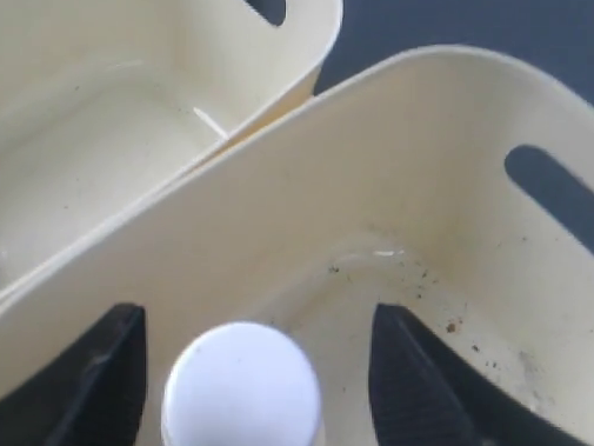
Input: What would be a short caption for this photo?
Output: Gripper over a white-topped object in a cream bin
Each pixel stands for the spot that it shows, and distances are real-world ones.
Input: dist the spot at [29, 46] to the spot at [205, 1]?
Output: Looks like 10.3 centimeters.
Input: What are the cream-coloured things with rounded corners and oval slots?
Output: Plastic bins with handle holes
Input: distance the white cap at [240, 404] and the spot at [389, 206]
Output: Best guess: 18.6 centimeters.
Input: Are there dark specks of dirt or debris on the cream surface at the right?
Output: Yes, some small dark specks are scattered there.
